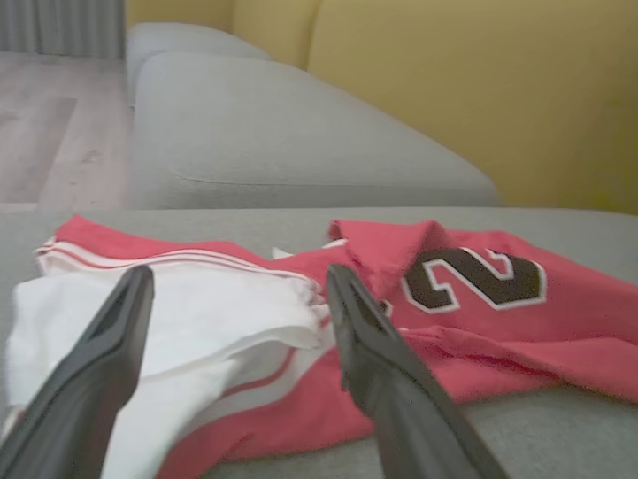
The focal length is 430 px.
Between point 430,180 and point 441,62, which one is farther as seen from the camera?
point 441,62

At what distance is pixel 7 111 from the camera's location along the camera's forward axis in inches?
63.85

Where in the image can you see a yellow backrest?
(519,74)

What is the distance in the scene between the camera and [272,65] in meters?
1.36

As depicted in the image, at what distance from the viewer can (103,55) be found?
303.7 cm

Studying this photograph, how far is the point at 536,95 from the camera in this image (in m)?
0.78

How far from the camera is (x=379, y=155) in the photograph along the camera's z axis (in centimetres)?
69.2

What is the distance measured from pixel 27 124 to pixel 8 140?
0.699 feet

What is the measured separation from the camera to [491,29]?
863mm

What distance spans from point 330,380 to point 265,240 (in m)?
0.16

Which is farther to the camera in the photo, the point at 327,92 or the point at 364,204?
the point at 327,92

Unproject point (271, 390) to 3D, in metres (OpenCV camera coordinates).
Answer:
(-0.020, 0.063, 0.179)

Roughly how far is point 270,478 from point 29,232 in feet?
0.82

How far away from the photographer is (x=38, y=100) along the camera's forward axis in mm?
1834

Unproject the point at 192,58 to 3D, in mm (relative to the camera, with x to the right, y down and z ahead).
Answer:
(-361, -522, 1206)

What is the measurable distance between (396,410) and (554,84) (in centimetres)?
80.9

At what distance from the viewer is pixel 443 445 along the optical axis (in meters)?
0.07

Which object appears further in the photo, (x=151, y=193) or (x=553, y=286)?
(x=151, y=193)
